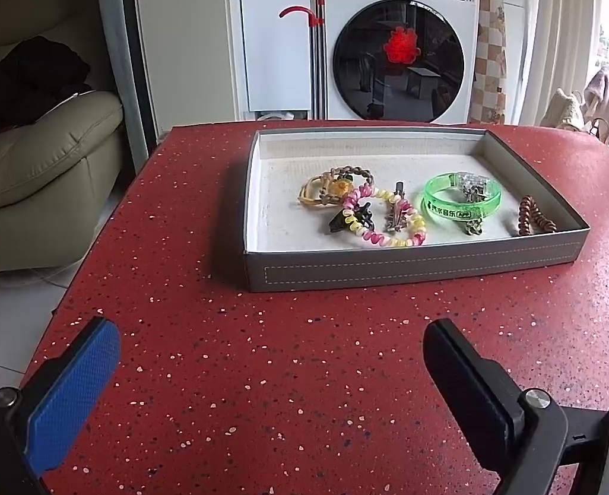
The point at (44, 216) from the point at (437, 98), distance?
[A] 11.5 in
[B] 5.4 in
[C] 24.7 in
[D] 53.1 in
[D]

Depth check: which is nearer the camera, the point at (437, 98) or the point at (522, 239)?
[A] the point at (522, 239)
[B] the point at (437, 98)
[A]

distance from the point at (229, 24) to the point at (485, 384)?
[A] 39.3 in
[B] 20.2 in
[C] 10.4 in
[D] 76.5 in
[A]

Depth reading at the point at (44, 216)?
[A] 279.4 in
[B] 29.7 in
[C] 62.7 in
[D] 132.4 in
[B]

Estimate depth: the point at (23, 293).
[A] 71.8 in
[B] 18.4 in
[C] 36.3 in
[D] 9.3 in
[C]

